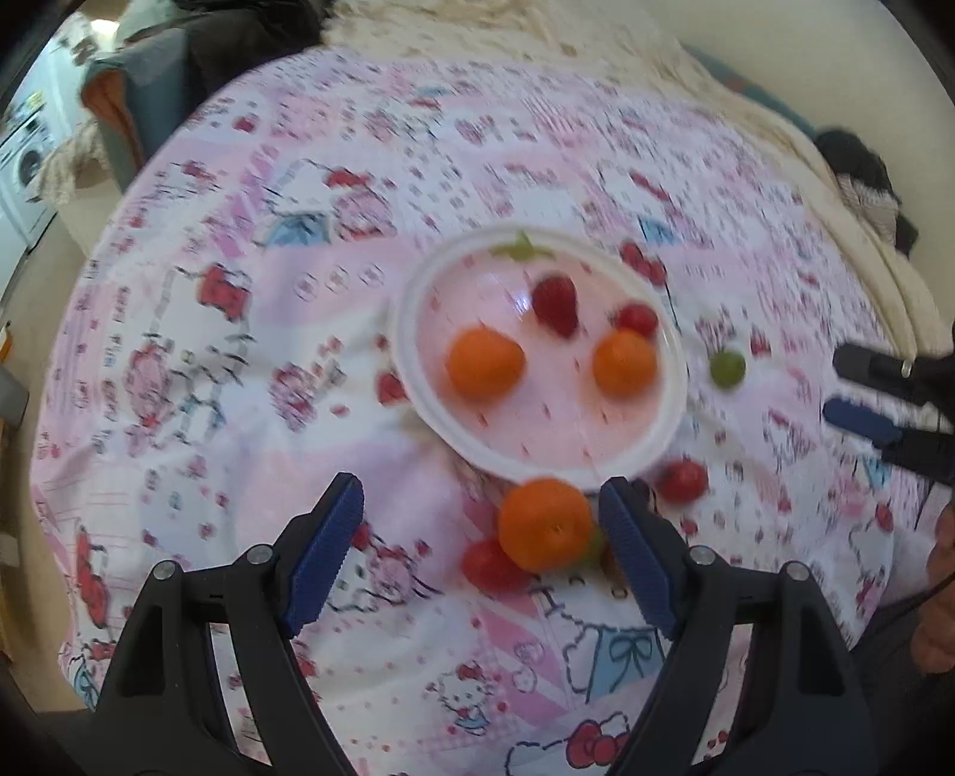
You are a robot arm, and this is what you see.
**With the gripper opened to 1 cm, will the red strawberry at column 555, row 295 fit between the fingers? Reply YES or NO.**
NO

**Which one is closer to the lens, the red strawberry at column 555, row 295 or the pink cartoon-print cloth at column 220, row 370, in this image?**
The pink cartoon-print cloth sits closer.

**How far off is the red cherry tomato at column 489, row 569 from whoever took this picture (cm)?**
It's roughly 15.4 cm from the lens.

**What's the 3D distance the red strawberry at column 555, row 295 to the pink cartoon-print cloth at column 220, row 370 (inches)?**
I'd say 8.7 in.

